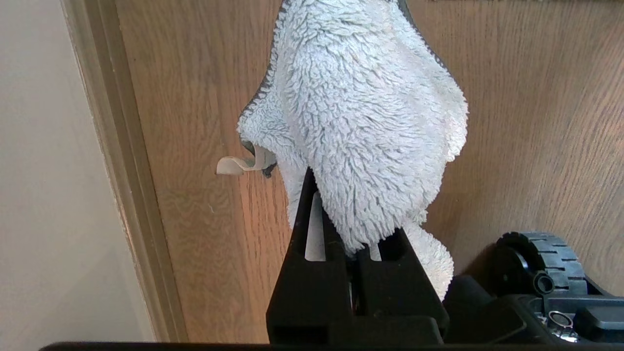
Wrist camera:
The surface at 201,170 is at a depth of 49.1 cm.
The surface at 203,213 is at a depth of 52.3 cm.
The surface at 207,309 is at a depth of 61.2 cm.
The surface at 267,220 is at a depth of 53.0 cm.
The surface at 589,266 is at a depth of 56.3 cm.
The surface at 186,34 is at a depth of 41.0 cm.
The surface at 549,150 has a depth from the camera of 47.7 cm.
